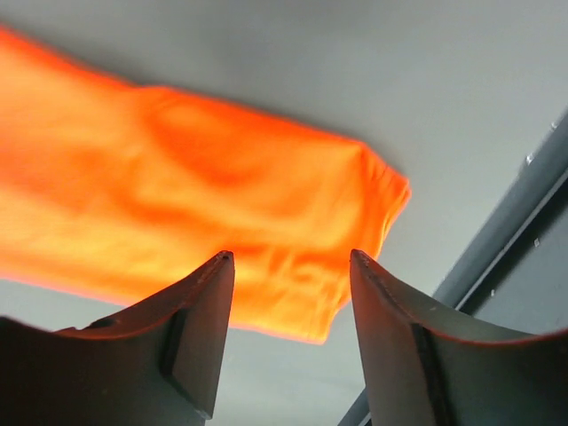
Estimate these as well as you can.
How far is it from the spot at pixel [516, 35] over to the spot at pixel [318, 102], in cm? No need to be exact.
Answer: 11 cm
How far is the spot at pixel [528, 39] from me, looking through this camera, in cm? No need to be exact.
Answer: 17 cm
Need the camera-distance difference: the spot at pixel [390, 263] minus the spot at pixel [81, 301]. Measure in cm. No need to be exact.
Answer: -6 cm
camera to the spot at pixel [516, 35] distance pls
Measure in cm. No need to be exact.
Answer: 17 cm
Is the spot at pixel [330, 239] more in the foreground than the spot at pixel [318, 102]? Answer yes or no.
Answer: no
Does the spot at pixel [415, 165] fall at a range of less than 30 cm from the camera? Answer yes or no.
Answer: yes
